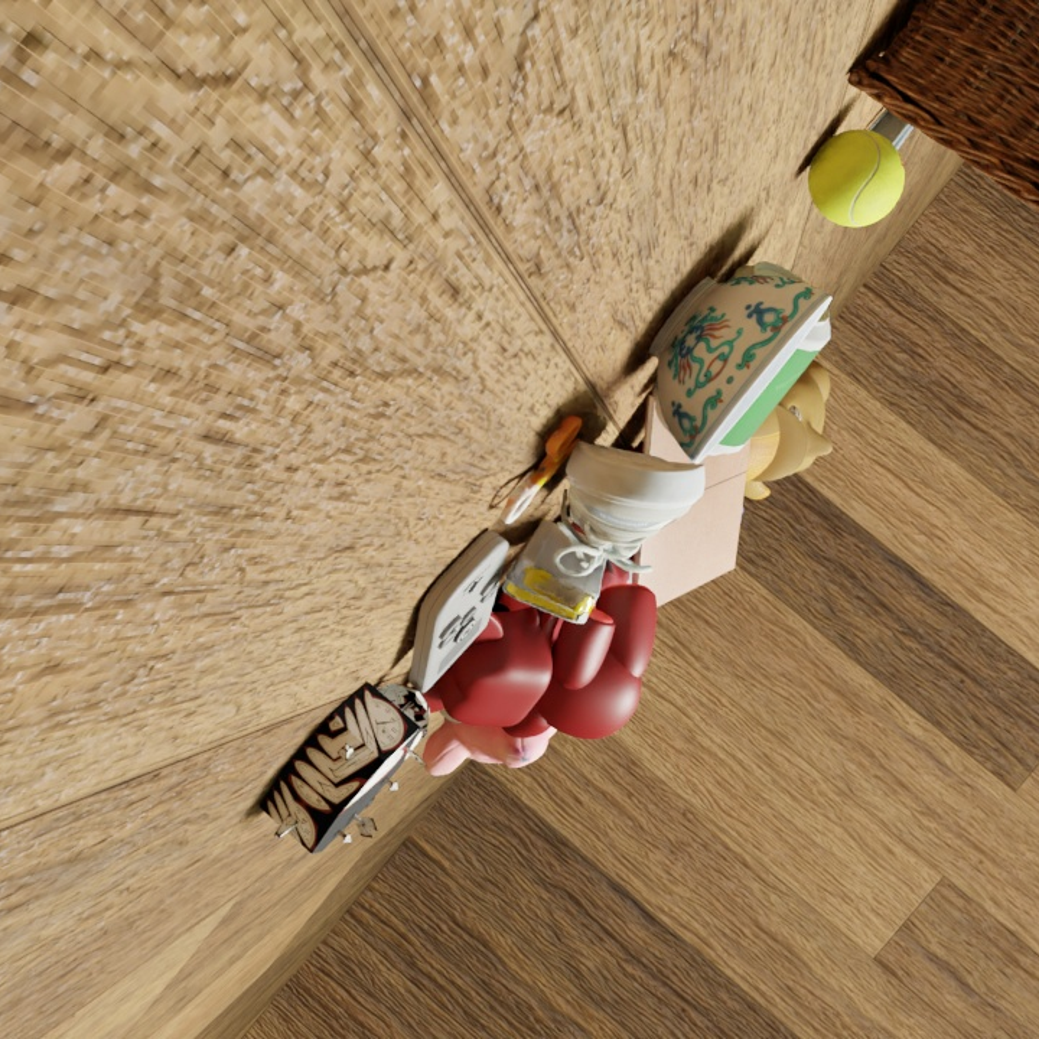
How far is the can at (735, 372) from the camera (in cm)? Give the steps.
Edge pixels: (799, 276), (672, 437)
True span across the view ≈ 15.8 cm
Apparent span = √((799 - 672)² + (437 - 276)²) = 205 px
Focal length ≈ 1320 px
Distance = focal length · true span / apparent span = 1320 · 15.8 / 205 = 101.7 cm
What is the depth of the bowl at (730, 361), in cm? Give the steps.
Edge pixels: (802, 278), (674, 439)
True span across the view ≈ 14.0 cm
Apparent span = √((802 - 674)² + (439 - 278)²) = 206 px
Distance = focal length · true span / apparent span = 1320 · 14.0 / 206 = 89.7 cm
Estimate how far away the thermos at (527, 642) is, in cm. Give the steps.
Edge pixels: (427, 691), (639, 690)
True span across the view ≈ 19.1 cm
Apparent span = √((639 - 427)² + (691 - 690)²) = 212 px
Distance = focal length · true span / apparent span = 1320 · 19.1 / 212 = 118.9 cm
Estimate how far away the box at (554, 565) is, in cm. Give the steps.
Edge pixels: (518, 553), (600, 594)
True span across the view ≈ 6.7 cm
Apparent span = √((600 - 518)² + (594 - 553)²) = 92 px
Distance = focal length · true span / apparent span = 1320 · 6.7 / 92 = 96.1 cm
